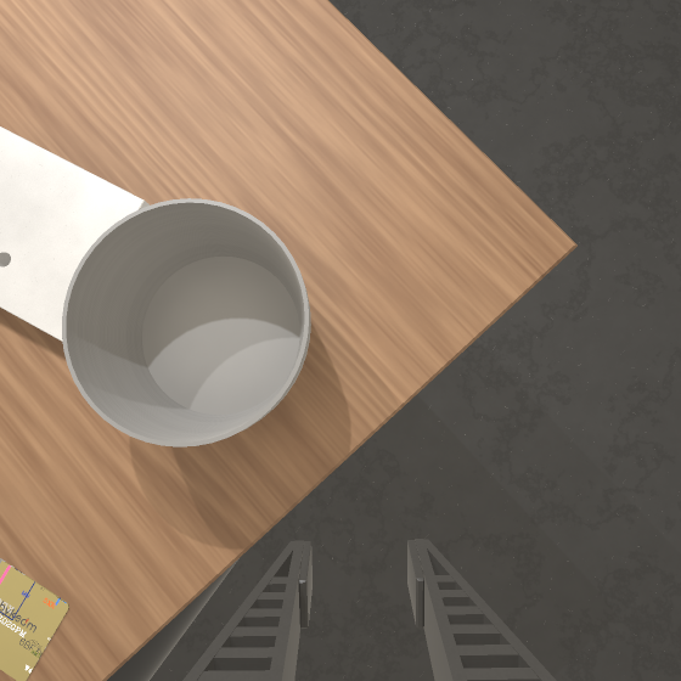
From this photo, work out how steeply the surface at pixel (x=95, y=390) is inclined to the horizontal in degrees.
87°

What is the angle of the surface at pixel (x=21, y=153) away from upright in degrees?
90°

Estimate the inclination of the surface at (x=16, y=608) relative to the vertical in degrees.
90°

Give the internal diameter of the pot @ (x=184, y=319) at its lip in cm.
12.3 centimeters

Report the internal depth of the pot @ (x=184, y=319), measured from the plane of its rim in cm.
6.4 centimeters

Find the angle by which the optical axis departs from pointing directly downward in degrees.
7°

